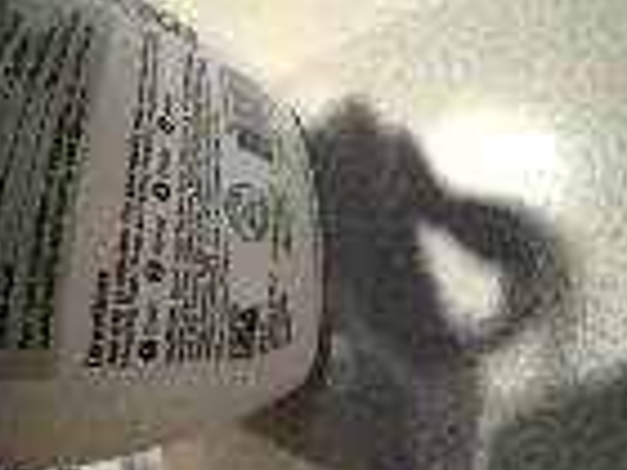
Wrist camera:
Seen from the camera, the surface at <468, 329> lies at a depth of 6.9 centimeters.
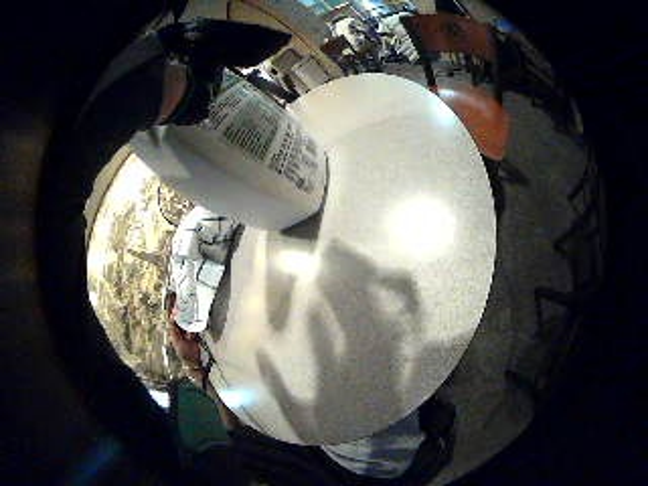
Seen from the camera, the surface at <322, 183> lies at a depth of 14.3 centimeters.
